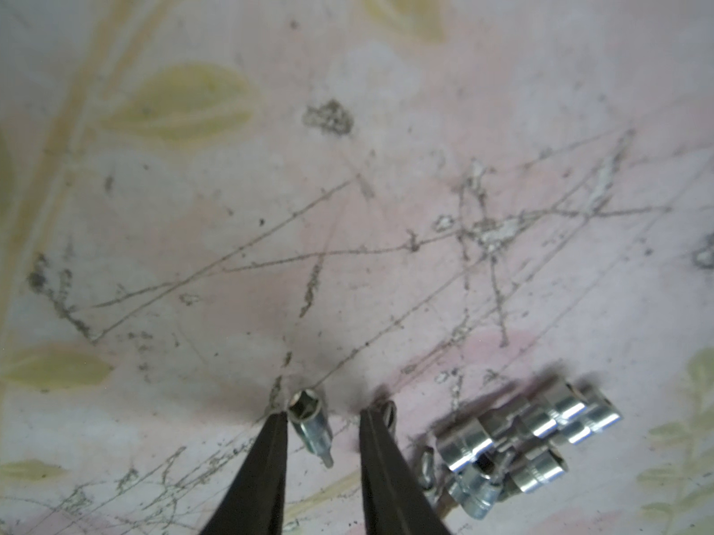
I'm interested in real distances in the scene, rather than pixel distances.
Between the spot at (249,313) and the spot at (88,290), what's the distance?
Just about 1.6 inches.
The spot at (270,249) from the spot at (214,236), distance?
I'd say 0.5 inches.
depth of the spot at (214,236)
I'd estimate 2.6 inches.
Compute the depth of the spot at (249,313) in camera coordinates.
About 3.1 inches.
Checking: how far is the spot at (413,193) from my camera right now?
2.8 inches from the camera.
What is the distance between the camera and the spot at (88,290)?
It's about 2.6 inches away.
More than 2.1 inches between the camera and the spot at (270,249)? (Y/N)
Y
Tell me the distance from the viewpoint to the spot at (132,347).
Estimated at 3.0 inches.
